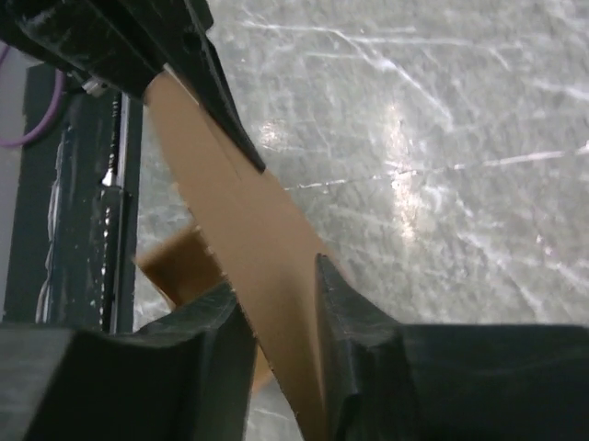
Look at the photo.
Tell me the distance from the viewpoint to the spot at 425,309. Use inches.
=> Roughly 11.5 in
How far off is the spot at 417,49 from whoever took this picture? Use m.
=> Roughly 0.344 m
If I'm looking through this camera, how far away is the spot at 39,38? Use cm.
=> Roughly 11.4 cm
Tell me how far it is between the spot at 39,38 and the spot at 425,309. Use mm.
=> Roughly 287 mm
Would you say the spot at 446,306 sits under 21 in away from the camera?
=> Yes
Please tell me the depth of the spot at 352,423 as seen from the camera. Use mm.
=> Roughly 71 mm
